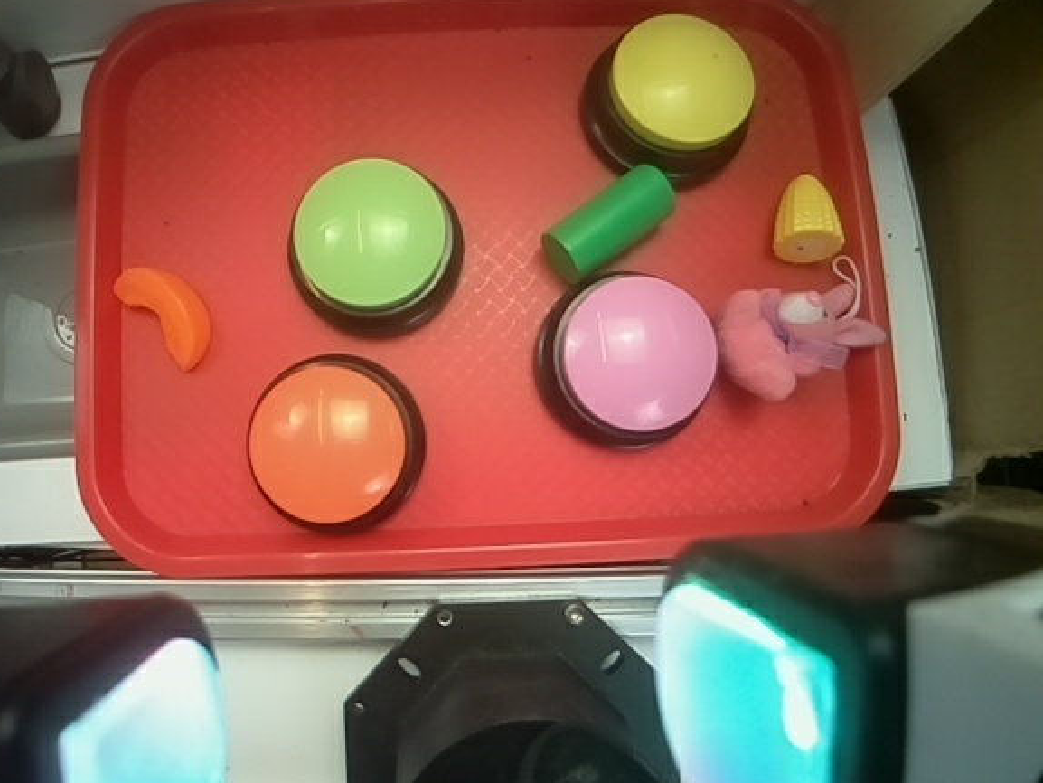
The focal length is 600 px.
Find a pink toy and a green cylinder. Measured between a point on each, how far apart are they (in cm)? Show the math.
Pink toy: at (778, 335), depth ≈ 27.9 cm
Green cylinder: at (606, 225), depth ≈ 28.1 cm
Difference across the image ≈ 9.7 cm
Depth difference = 28.1 − 27.9 = 0.2 cm
Straight-line distance = √(difference across the image² + depth difference²) = √(9.7² + 0.2²) = 9.7 cm
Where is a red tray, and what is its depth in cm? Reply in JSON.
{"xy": [136, 503], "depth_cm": 29.8}
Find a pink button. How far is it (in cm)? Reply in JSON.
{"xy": [633, 355], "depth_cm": 27.0}
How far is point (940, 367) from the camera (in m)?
0.304
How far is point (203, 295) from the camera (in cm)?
30.7
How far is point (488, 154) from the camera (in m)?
0.311
